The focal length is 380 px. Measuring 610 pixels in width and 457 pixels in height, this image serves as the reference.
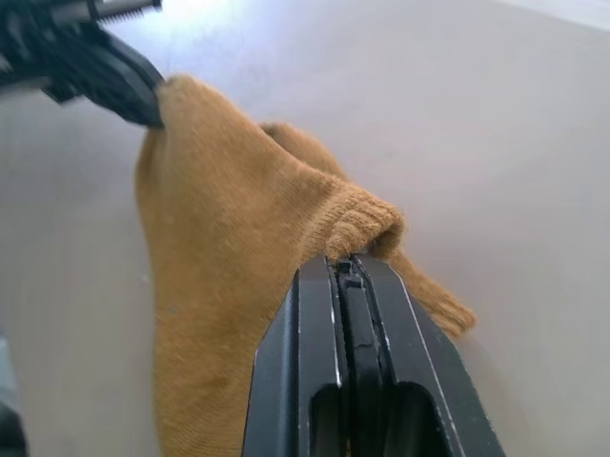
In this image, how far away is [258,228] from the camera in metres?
0.132

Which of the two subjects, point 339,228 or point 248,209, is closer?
point 339,228

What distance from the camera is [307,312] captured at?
0.067 meters

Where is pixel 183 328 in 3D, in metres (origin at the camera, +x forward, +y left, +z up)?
(0.133, 0.041, -0.035)

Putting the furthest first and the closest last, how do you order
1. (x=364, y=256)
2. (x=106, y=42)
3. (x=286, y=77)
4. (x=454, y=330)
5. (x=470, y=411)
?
(x=286, y=77)
(x=106, y=42)
(x=454, y=330)
(x=364, y=256)
(x=470, y=411)

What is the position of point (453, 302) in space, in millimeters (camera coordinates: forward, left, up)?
(116, -47, -23)

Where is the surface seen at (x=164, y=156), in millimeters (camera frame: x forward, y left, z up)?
(162, 59, 31)

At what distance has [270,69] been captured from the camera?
26.1 centimetres

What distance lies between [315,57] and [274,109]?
0.057 metres

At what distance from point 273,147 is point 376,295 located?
0.089 meters

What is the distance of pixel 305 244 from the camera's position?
0.112 m

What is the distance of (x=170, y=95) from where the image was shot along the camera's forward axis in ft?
0.520

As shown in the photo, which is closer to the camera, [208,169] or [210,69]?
[208,169]

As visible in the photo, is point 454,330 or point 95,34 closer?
point 454,330

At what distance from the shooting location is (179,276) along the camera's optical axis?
5.79 inches

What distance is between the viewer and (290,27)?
0.945ft

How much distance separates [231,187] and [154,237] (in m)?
0.048

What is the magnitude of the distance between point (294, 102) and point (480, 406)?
8.29 inches

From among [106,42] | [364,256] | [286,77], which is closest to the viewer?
[364,256]

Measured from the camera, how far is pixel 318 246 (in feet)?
0.342

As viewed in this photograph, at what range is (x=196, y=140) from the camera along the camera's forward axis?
148mm

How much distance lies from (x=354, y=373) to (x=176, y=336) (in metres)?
0.090

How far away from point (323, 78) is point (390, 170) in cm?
9.2
